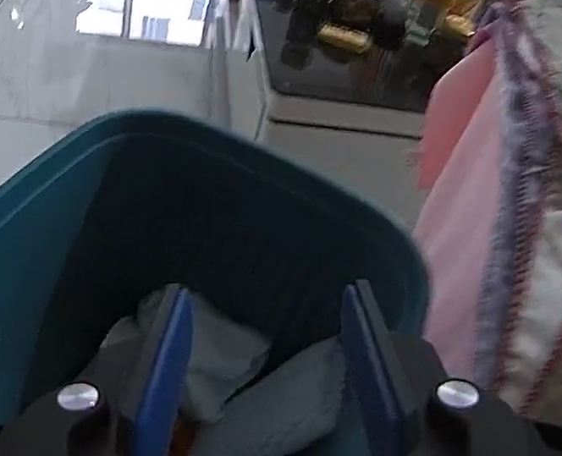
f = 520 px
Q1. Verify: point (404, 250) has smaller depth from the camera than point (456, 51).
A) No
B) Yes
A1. B

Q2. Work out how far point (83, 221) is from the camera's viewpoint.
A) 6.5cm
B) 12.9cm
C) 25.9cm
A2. C

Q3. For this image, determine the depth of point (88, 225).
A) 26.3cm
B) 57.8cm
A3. A

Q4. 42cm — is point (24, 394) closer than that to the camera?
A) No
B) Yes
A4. B

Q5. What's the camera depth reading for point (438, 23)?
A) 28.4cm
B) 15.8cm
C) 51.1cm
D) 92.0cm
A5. D

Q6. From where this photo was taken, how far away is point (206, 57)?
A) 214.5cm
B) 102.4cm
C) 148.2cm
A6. C

